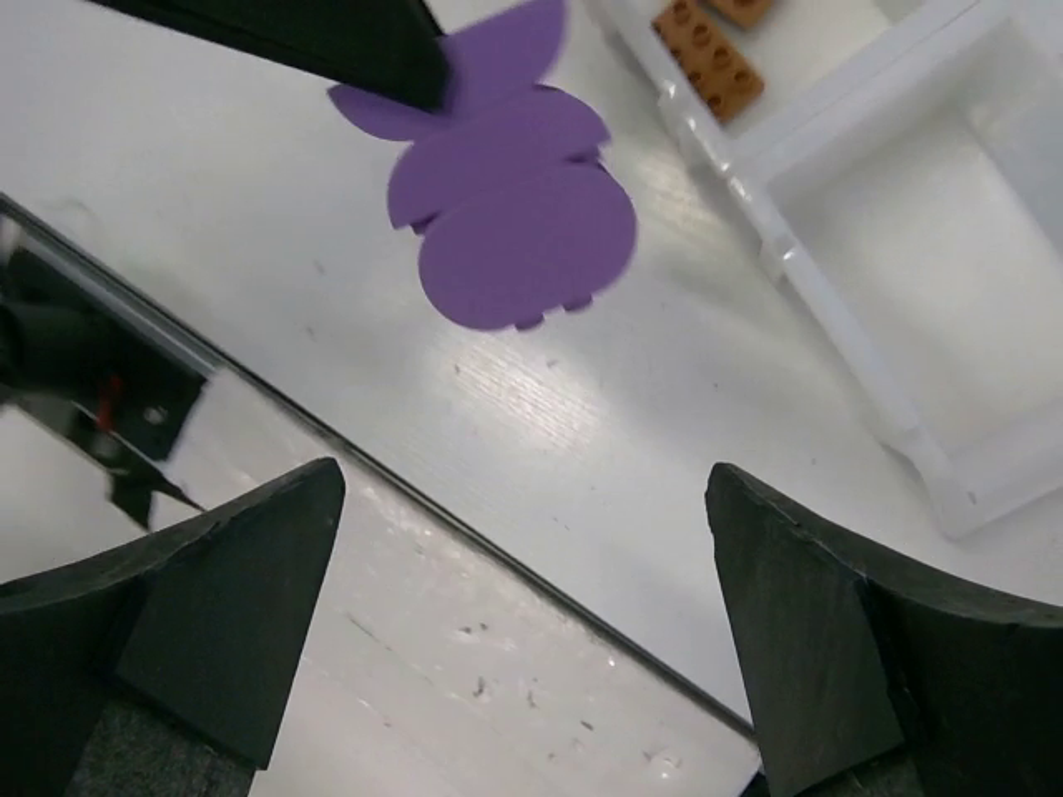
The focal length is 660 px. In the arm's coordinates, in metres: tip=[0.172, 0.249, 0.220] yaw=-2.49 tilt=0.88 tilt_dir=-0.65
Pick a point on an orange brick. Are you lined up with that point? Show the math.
Orange brick: at (721, 75)
Where the gripper would land, going straight down: (661, 416)
Error right in the image ≈ 0.031 m
Error up in the image ≈ 0.171 m
Image right, in the arm's axes = (cos(yaw), sin(yaw)) = (cos(-2.49), sin(-2.49)) = (-0.795, -0.606)
Image up, in the arm's axes = (-sin(yaw), cos(yaw)) = (0.606, -0.795)
Move = error right × image right + error up × image up = 0.031 × (-0.795, -0.606) + 0.171 × (0.606, -0.795) = (0.079, -0.155) m
New position = tip + move = (0.172, 0.249) + (0.079, -0.155) = (0.251, 0.094) m
Distance to move = √(0.079² + (-0.155)²) = 0.174 m
Lined up (within 0.02 m)? 0.174 ≥ 0.02, so no
